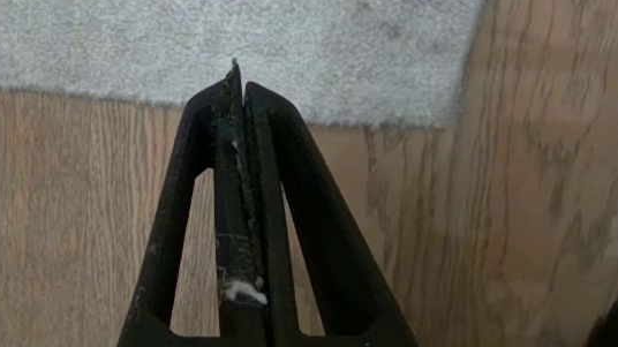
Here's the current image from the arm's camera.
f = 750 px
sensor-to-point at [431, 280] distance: 22.5 in
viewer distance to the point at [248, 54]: 18.0 in
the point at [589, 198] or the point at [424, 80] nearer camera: the point at [424, 80]
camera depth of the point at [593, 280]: 23.1 in
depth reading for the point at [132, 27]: 17.5 in
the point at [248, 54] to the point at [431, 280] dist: 8.9 in
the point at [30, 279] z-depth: 20.7 in
